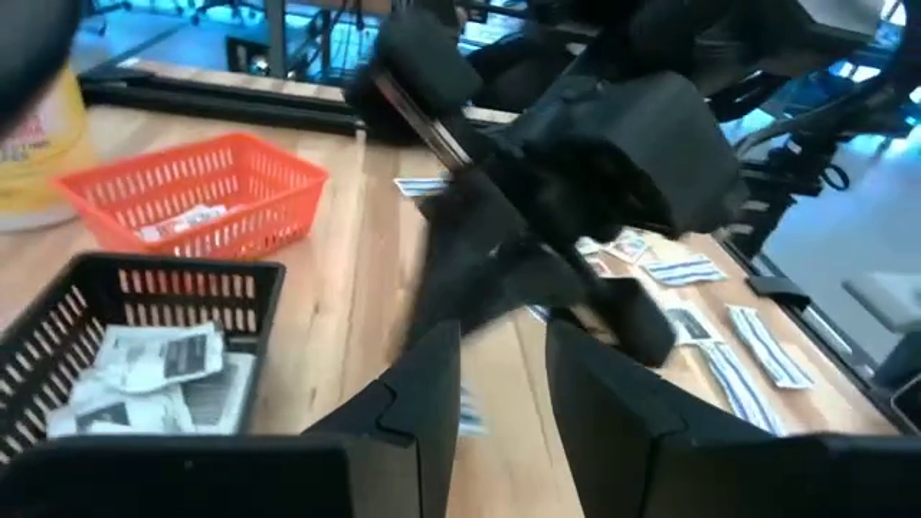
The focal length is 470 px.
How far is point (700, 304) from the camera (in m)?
0.427
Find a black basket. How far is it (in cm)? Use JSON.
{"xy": [112, 288], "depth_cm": 27.1}
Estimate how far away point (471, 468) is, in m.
0.259
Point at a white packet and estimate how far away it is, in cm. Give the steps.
Pixel: (141, 364)
Edges: (97, 362), (222, 355)
Size in the image = √((222 - 97)² + (362 - 355)²) = 125 px
True size ≈ 6.7 cm
Distance = focal length · true size / size in the image = 470 · 6.7 / 125 = 25.2 cm
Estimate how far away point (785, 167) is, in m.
0.710
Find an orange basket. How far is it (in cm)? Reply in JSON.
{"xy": [232, 171], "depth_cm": 42.2}
